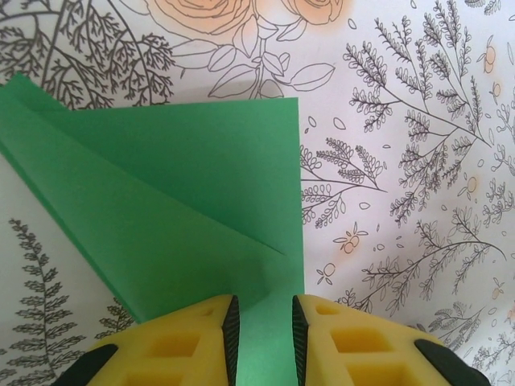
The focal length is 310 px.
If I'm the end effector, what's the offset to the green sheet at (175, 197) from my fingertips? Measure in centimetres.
2.4 cm left, 3.5 cm up and 0.5 cm forward, relative to the hand.
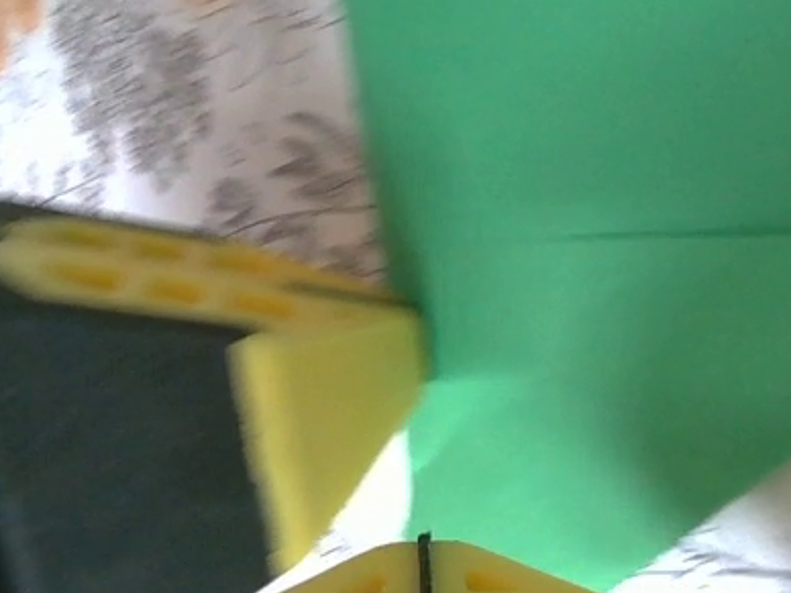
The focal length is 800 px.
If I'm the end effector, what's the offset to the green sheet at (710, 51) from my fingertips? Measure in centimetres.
3.1 cm right, 5.7 cm up and 1.9 cm forward, relative to the hand.
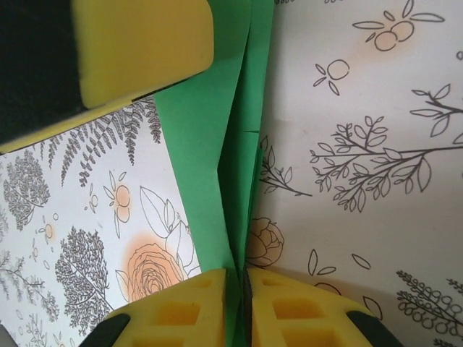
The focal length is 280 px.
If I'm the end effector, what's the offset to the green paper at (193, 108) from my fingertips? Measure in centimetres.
1.4 cm left, 5.2 cm up and 2.4 cm forward, relative to the hand.
